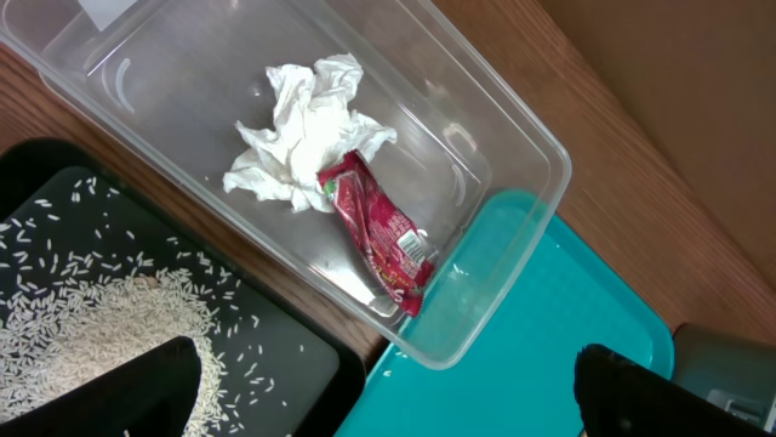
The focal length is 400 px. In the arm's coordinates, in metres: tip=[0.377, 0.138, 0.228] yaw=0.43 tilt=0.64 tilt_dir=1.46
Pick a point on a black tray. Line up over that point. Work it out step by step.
Black tray: pixel (317, 374)
Spot straight below the gripper: (281, 284)
Error right in the image ≈ 0.030 m
Error up in the image ≈ -0.073 m
Image right, in the arm's axes = (cos(yaw), sin(yaw)) = (cos(0.43), sin(0.43)) = (0.909, 0.417)
Image up, in the arm's axes = (-sin(yaw), cos(yaw)) = (-0.417, 0.909)
Move = error right × image right + error up × image up = 0.030 × (0.909, 0.417) + (-0.073) × (-0.417, 0.909) = (0.058, -0.054) m
New position = tip + move = (0.377, 0.138) + (0.058, -0.054) = (0.435, 0.084) m
Length of the move = √(0.058² + (-0.054)²) = 0.079 m
Lined up before the move (within 0.02 m)? 0.079 ≥ 0.02, so no
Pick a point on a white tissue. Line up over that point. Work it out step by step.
White tissue: pixel (319, 132)
Spot straight below the gripper: (281, 284)
Error right in the image ≈ 0.017 m
Error up in the image ≈ 0.108 m
Image right, in the arm's axes = (cos(yaw), sin(yaw)) = (cos(0.43), sin(0.43)) = (0.909, 0.417)
Image up, in the arm's axes = (-sin(yaw), cos(yaw)) = (-0.417, 0.909)
Move = error right × image right + error up × image up = 0.017 × (0.909, 0.417) + 0.108 × (-0.417, 0.909) = (-0.030, 0.105) m
New position = tip + move = (0.377, 0.138) + (-0.030, 0.105) = (0.347, 0.243) m
Length of the move = √((-0.030)² + 0.105²) = 0.109 m
Lined up before the move (within 0.02 m)? 0.109 ≥ 0.02, so no
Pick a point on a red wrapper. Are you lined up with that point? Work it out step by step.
Red wrapper: pixel (389, 243)
Spot straight below the gripper: (281, 284)
Error right in the image ≈ 0.081 m
Error up in the image ≈ 0.033 m
Image right, in the arm's axes = (cos(yaw), sin(yaw)) = (cos(0.43), sin(0.43)) = (0.909, 0.417)
Image up, in the arm's axes = (-sin(yaw), cos(yaw)) = (-0.417, 0.909)
Move = error right × image right + error up × image up = 0.081 × (0.909, 0.417) + 0.033 × (-0.417, 0.909) = (0.060, 0.064) m
New position = tip + move = (0.377, 0.138) + (0.060, 0.064) = (0.437, 0.202) m
Length of the move = √(0.060² + 0.064²) = 0.088 m
Lined up (within 0.02 m)? 0.088 ≥ 0.02, so no
